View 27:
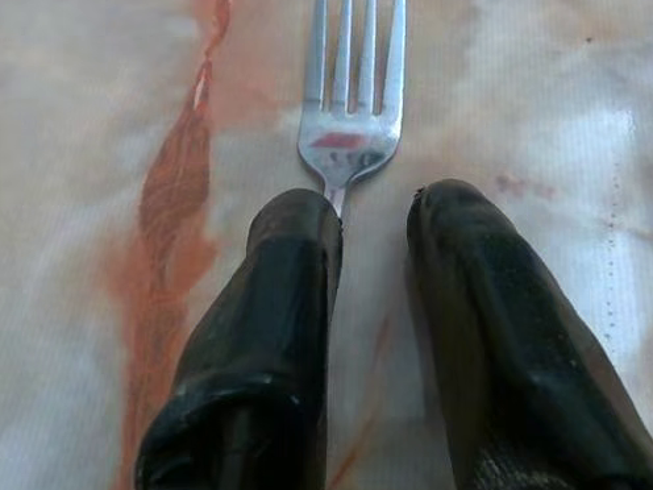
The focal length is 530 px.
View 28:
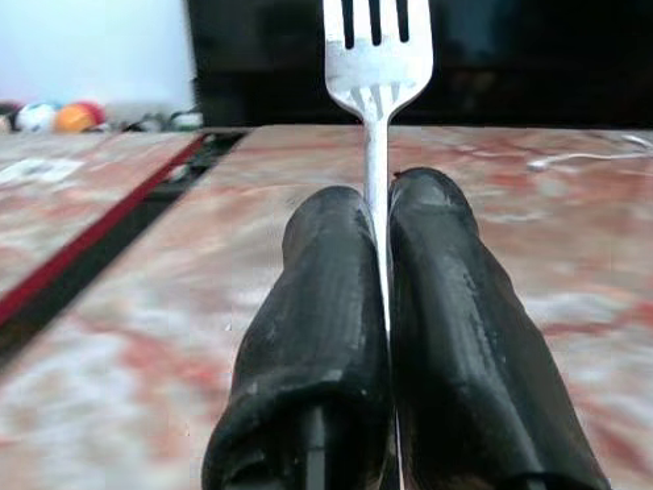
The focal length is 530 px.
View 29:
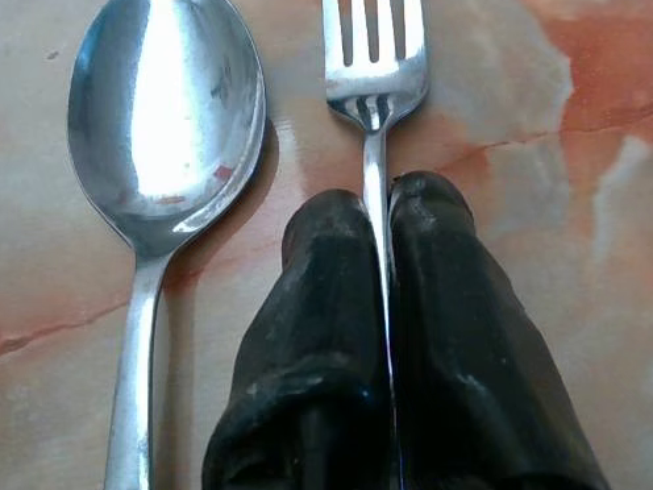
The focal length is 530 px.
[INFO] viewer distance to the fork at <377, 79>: 4.8 inches
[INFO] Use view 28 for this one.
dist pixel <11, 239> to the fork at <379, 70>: 19.6 inches
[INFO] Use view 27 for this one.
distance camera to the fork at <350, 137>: 4.9 inches
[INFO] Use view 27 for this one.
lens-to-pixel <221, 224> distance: 4.7 inches
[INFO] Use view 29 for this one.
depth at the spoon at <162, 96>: 4.3 inches
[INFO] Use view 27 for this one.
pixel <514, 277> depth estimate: 2.6 inches
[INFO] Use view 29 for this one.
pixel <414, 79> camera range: 4.7 inches
